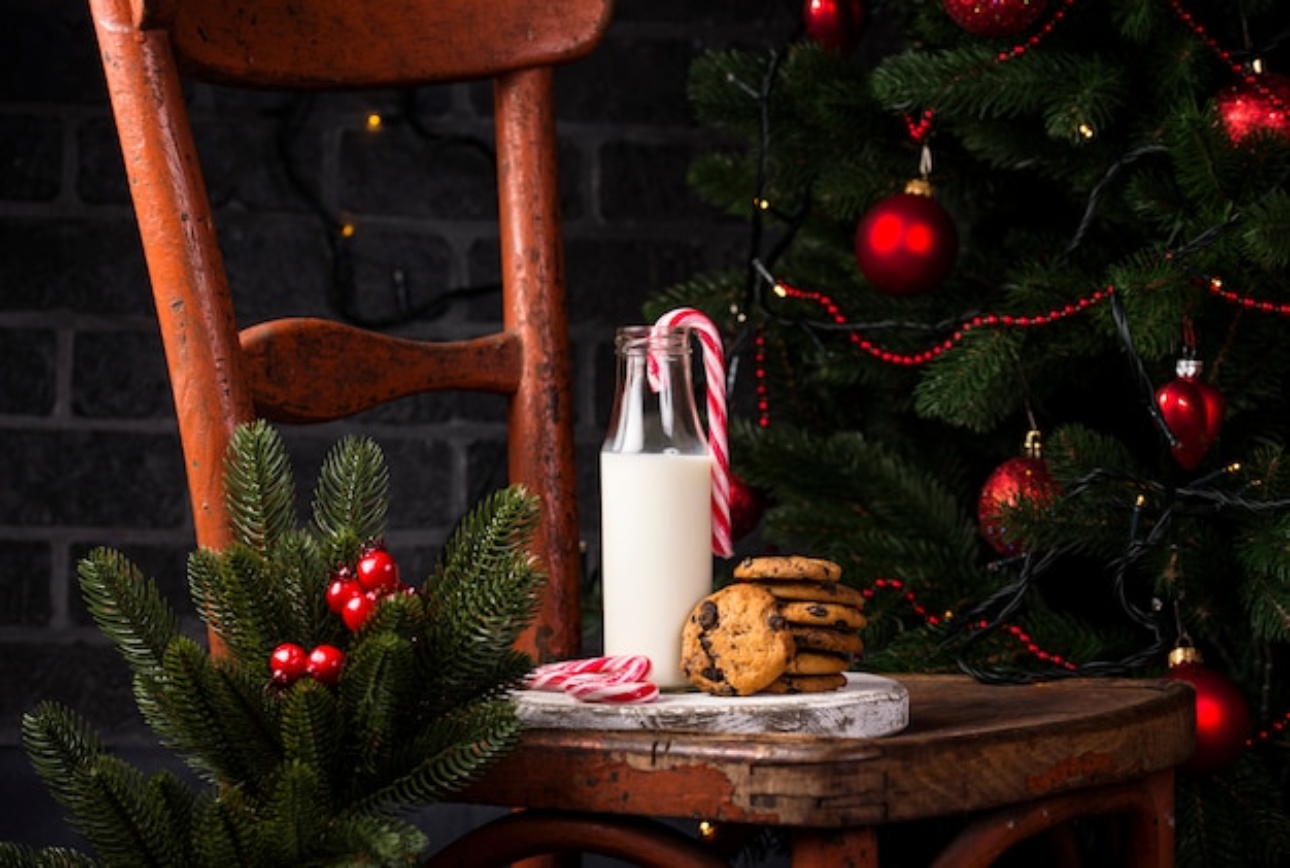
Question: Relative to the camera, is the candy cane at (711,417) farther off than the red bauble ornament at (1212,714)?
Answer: no

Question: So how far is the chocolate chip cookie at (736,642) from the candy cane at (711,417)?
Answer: about 0.18 meters

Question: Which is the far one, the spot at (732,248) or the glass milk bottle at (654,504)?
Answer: the spot at (732,248)

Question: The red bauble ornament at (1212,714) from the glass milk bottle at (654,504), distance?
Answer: about 0.51 meters

